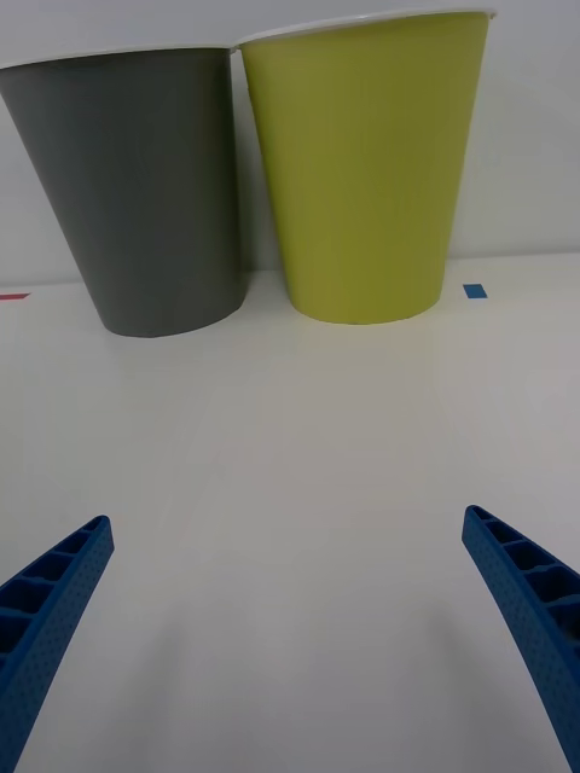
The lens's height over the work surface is 19.7 cm.
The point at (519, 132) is 13.2 cm above the work surface.
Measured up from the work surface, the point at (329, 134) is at 16.2 cm.
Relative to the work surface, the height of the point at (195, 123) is 17.7 cm.
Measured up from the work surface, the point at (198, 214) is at 10.7 cm.
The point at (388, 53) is 20.8 cm above the work surface.
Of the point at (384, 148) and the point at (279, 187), the point at (279, 187) is lower.
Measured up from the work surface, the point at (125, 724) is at 0.0 cm.
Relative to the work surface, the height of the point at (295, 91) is 19.2 cm.
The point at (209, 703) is 0.0 cm above the work surface.
